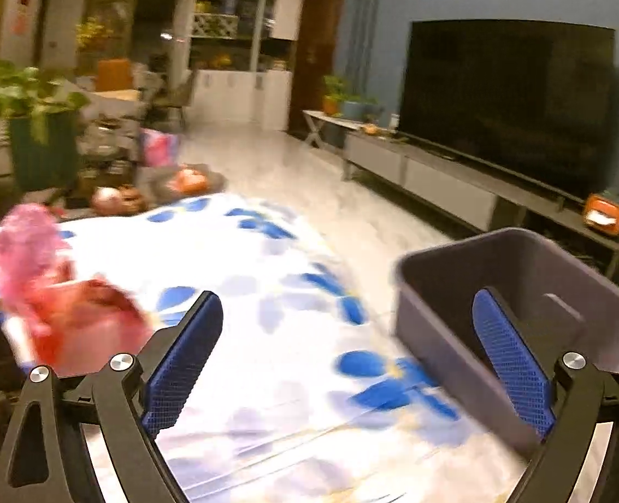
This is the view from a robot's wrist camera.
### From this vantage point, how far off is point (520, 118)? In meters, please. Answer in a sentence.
Point (520, 118) has a depth from the camera of 1.333 meters.

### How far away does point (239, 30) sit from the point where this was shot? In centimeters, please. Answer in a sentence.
Point (239, 30) lies at roughly 401.6 centimeters from the camera.

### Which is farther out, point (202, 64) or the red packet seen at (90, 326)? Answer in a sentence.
Comparing how far point (202, 64) and the red packet seen at (90, 326) are from the camera, the farther is point (202, 64).

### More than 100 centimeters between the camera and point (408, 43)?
yes

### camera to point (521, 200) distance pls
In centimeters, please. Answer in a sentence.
The camera is separated from point (521, 200) by 126.0 centimeters.

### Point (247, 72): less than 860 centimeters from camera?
yes

